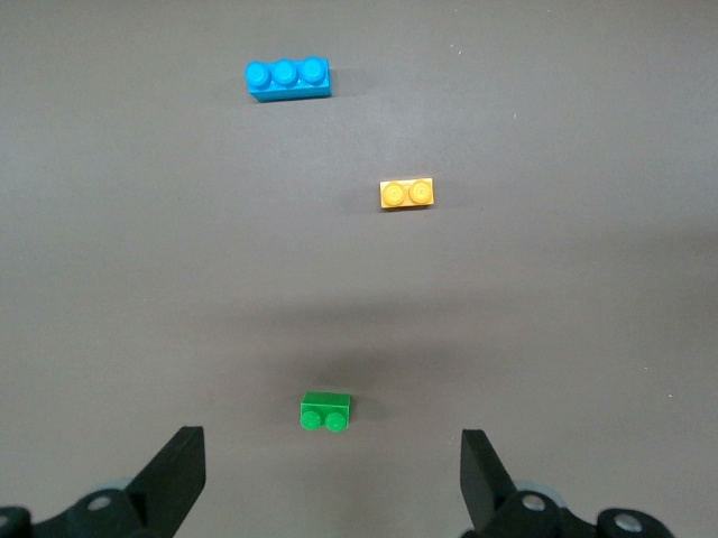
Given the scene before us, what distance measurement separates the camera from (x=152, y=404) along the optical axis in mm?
610

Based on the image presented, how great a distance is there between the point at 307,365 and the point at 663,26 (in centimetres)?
61.1

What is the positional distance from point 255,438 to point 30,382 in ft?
1.071

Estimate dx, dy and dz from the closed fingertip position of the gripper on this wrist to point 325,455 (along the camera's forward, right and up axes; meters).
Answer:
(0.452, -0.042, -0.196)

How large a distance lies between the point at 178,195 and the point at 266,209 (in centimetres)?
11.5

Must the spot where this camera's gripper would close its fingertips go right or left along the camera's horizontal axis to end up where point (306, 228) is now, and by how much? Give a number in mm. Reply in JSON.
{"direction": "left", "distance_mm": 62}

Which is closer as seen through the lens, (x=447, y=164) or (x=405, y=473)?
(x=447, y=164)

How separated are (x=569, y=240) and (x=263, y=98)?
426mm

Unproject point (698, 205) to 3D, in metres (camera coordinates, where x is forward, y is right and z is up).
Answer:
(0.549, 0.428, 0.087)

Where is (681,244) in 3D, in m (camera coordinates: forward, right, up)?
(0.557, 0.412, 0.038)

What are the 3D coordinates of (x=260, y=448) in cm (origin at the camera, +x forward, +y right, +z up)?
(61.7, -14.5, -25.0)

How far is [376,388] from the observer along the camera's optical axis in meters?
0.598

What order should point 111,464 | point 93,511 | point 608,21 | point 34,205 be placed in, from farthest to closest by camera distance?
1. point 111,464
2. point 34,205
3. point 608,21
4. point 93,511

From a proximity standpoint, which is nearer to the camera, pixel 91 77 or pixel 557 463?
pixel 91 77

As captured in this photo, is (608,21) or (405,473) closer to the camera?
(608,21)

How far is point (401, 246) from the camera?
56.6 centimetres

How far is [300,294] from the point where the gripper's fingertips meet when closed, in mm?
423

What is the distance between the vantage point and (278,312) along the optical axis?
23.00 inches

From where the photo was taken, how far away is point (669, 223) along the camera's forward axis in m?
0.553

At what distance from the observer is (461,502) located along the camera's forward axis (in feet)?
2.042

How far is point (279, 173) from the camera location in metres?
0.555

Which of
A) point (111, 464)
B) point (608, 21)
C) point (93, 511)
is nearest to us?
point (93, 511)

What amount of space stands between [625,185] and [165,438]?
2.333ft

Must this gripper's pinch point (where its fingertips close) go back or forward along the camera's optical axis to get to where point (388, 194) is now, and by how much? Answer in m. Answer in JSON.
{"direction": "forward", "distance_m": 0.350}

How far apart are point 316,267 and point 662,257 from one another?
1.476 ft

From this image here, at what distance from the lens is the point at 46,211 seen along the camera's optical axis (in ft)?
1.868

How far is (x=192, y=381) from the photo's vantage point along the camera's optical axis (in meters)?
0.603
